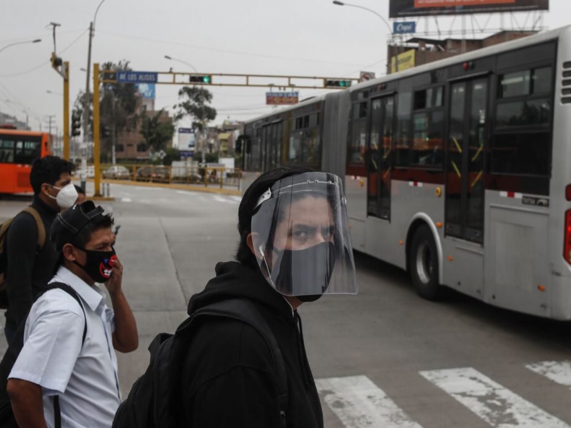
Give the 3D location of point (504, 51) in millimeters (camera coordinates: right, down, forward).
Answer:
(2577, -1914, 8532)

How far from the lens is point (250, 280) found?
5.97 feet

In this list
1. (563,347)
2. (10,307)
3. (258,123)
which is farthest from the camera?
(258,123)

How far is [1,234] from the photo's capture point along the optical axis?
4227 millimetres

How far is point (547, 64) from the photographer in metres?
7.81

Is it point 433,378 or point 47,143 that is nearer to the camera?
point 433,378

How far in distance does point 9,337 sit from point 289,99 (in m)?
46.4

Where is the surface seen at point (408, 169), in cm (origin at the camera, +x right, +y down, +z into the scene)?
(186, -67, 1095)

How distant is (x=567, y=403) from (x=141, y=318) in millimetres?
5350

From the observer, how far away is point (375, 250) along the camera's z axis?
40.3ft

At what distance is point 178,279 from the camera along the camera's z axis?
12.3 m

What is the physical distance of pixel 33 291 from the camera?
4338mm

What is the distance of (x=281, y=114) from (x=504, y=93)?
10.3m

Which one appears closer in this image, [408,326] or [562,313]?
[562,313]

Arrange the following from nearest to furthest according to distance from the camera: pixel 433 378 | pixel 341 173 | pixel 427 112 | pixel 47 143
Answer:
pixel 433 378
pixel 427 112
pixel 341 173
pixel 47 143

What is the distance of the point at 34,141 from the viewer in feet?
101

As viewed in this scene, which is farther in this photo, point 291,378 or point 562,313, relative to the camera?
point 562,313

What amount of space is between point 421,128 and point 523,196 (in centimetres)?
282

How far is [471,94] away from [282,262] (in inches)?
313

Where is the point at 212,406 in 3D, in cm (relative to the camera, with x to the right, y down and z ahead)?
(-16, 42, 158)

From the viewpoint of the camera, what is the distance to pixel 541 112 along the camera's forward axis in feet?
25.8

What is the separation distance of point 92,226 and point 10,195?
1288 inches

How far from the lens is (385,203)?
38.8 feet
